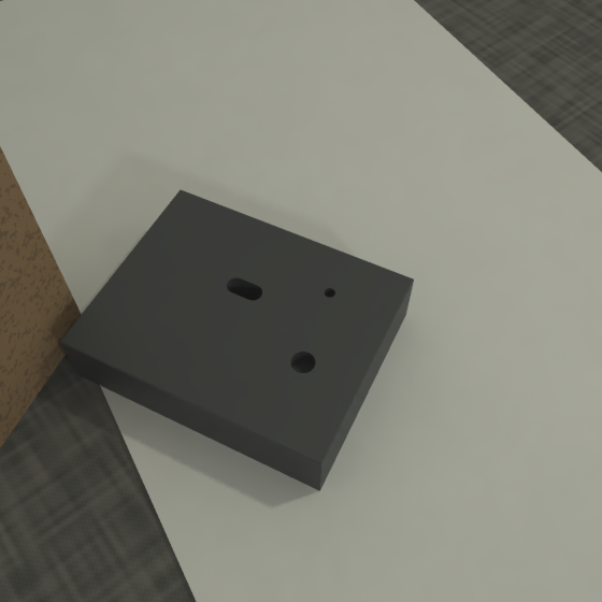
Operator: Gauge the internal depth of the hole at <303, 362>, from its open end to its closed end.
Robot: 0.8 cm
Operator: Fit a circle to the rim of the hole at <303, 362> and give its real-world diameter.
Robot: 0.9 cm
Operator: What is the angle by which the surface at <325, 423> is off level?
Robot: 0 degrees
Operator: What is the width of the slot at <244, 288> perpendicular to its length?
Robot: 0.8 cm
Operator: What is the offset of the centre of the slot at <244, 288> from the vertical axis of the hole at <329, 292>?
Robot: 3.4 cm
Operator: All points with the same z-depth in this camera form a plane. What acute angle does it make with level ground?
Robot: 34 degrees
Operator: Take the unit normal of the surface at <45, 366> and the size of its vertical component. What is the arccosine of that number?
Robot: 90 degrees
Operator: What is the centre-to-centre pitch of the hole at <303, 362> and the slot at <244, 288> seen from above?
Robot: 4.1 cm
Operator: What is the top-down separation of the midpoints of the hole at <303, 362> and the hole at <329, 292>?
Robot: 3.4 cm
